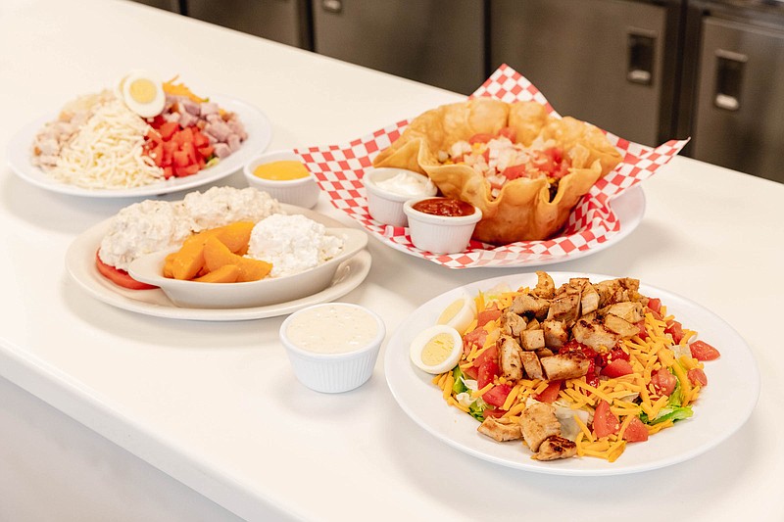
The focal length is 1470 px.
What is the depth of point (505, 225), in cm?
128.9
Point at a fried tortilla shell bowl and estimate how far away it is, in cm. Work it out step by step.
Location: (516, 194)
Edge pixels: (391, 145), (607, 172)
Size in the image = √((607 - 391)² + (172 - 145)²) = 218 px
Physical size ≈ 19.4 cm
Distance = focal length · physical size / size in the image = 1470 · 19.4 / 218 = 130.8 cm
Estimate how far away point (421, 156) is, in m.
1.31
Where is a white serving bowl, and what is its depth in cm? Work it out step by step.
Location: (246, 289)
Edge pixels: (130, 275), (366, 244)
Size in the image = √((366 - 130)² + (275 - 244)²) = 238 px
Physical size ≈ 19.3 cm
Distance = focal length · physical size / size in the image = 1470 · 19.3 / 238 = 119.2 cm
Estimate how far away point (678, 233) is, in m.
1.33
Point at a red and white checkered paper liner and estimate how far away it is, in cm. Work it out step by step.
Location: (520, 253)
Edge pixels: (318, 179), (676, 153)
Size in the image = √((676 - 318)² + (179 - 153)²) = 359 px
Physical size ≈ 32.2 cm
Distance = focal length · physical size / size in the image = 1470 · 32.2 / 359 = 131.8 cm
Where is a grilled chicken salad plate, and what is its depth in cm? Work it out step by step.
Location: (564, 369)
Edge pixels: (385, 360), (759, 390)
Size in the image = √((759 - 385)² + (390 - 360)²) = 375 px
Physical size ≈ 26.8 cm
Distance = focal length · physical size / size in the image = 1470 · 26.8 / 375 = 105.1 cm
